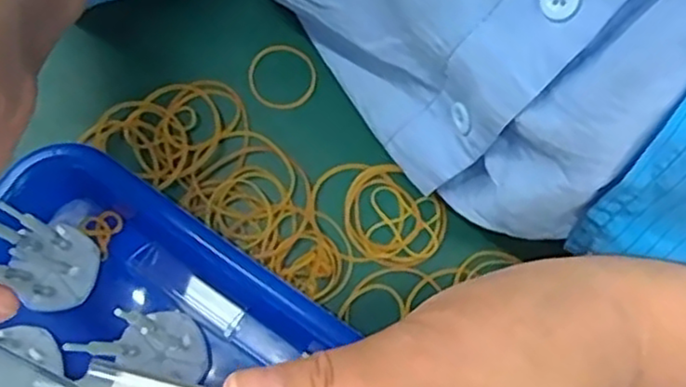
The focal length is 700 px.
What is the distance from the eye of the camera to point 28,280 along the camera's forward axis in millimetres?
302

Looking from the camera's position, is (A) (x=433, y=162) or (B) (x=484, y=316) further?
(A) (x=433, y=162)

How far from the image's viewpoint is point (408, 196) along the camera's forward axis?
0.331 metres

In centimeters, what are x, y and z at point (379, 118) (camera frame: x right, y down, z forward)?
(1.7, -3.4, 32.0)

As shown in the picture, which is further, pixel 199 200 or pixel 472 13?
pixel 199 200

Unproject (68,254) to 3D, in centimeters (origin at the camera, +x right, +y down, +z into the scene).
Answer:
(-12.3, 2.7, 31.3)

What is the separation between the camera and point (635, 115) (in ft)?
0.652

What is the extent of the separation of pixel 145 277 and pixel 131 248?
1.5 centimetres

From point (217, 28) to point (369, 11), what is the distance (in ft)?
0.399

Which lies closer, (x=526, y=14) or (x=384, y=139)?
(x=526, y=14)

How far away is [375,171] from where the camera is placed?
33.2cm

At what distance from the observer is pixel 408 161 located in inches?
12.28

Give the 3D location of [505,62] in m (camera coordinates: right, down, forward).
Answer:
(0.052, -0.042, 0.226)

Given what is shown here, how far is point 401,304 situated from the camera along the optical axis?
0.323m

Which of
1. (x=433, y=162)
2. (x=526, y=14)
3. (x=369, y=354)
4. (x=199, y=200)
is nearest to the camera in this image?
(x=369, y=354)

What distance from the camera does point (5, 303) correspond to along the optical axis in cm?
19.8

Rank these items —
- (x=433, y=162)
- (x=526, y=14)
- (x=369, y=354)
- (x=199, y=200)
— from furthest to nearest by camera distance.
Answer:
(x=199, y=200)
(x=433, y=162)
(x=526, y=14)
(x=369, y=354)

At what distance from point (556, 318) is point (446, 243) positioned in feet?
0.414

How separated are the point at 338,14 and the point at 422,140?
6.6 cm

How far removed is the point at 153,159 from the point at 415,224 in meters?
0.128

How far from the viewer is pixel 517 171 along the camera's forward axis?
255mm

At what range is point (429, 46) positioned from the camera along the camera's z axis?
248 millimetres

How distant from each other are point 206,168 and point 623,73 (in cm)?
20.0
